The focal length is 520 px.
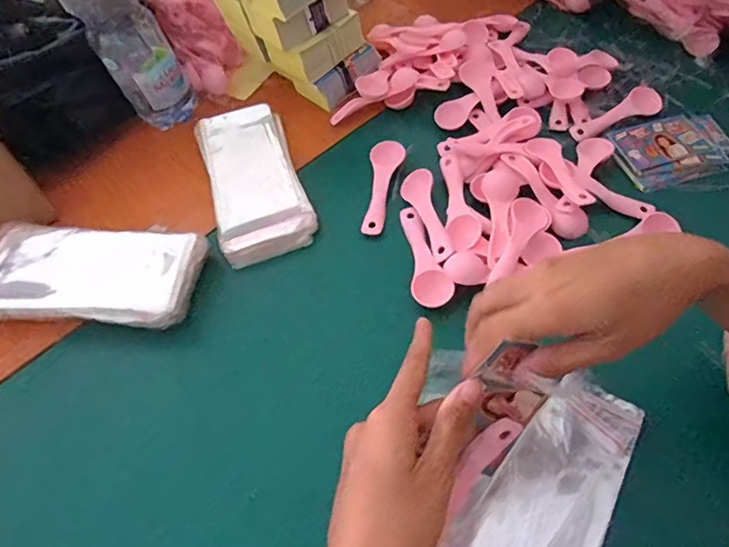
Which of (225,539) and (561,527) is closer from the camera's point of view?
(561,527)

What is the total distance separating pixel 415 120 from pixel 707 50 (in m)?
0.359

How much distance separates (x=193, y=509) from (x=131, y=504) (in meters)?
0.045

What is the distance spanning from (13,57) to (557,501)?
63.4cm

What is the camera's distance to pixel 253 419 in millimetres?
467

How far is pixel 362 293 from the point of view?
484mm

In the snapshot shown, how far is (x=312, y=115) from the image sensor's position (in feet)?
1.970

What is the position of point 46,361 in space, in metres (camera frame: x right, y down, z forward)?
(-0.261, 0.069, 0.488)

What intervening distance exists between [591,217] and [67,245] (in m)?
0.474

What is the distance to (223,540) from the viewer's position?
0.439 m

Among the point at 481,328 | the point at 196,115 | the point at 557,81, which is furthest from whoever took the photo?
the point at 196,115

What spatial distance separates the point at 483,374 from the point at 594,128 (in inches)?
13.98

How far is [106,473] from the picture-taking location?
1.488 ft

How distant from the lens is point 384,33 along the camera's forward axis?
24.99 inches

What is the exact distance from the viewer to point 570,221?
46.0cm

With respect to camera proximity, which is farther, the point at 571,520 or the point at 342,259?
the point at 342,259

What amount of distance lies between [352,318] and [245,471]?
0.474ft

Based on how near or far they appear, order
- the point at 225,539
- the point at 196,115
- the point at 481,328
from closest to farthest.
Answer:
the point at 481,328, the point at 225,539, the point at 196,115

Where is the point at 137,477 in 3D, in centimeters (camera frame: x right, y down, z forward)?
(-17.0, 15.3, 45.2)

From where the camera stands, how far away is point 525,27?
0.631m

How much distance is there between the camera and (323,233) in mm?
516

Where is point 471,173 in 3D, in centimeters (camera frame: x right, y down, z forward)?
(10.8, -10.1, 50.9)

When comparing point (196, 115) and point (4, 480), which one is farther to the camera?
point (196, 115)
